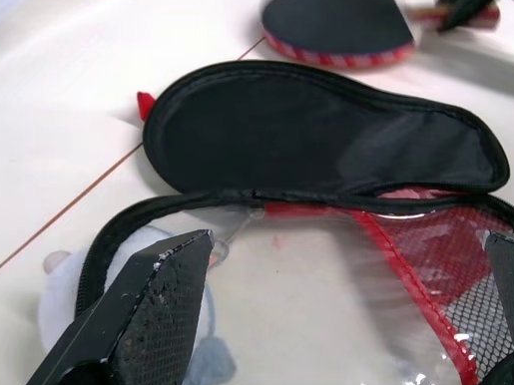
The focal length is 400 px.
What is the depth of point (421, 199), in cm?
24.9
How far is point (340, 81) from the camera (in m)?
0.34
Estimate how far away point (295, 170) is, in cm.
27.0
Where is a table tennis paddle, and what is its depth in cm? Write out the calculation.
Location: (302, 33)
Edges: (262, 25), (438, 25)
Apparent size = 438 − 262 = 176 px
Real size ≈ 18.0 cm
Distance = focal length × real size / apparent size = 400 × 18.0 / 176 = 40.9 cm
